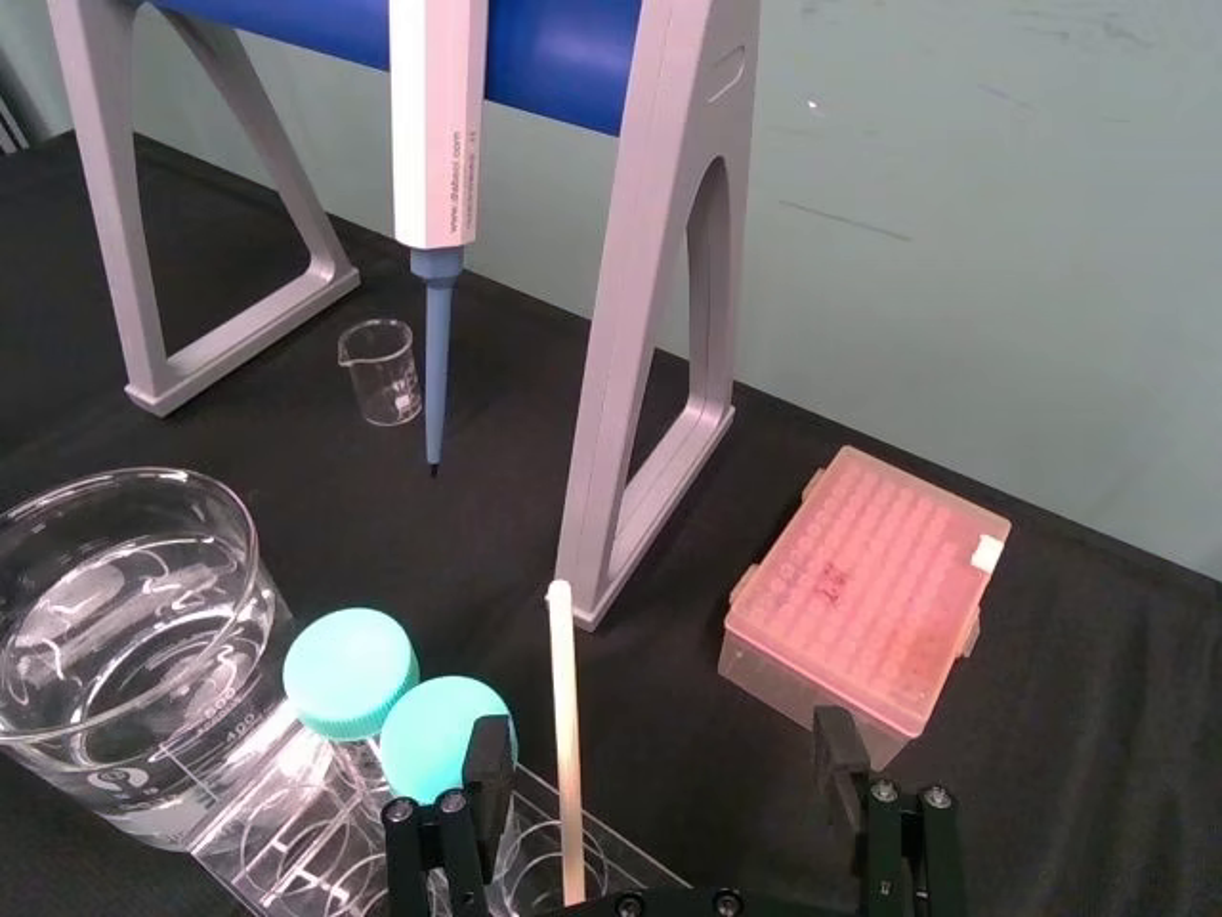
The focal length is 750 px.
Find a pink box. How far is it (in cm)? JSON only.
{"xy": [854, 616], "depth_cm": 30.3}
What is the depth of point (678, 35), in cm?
21.0
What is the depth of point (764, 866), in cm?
28.5
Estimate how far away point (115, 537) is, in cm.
25.6
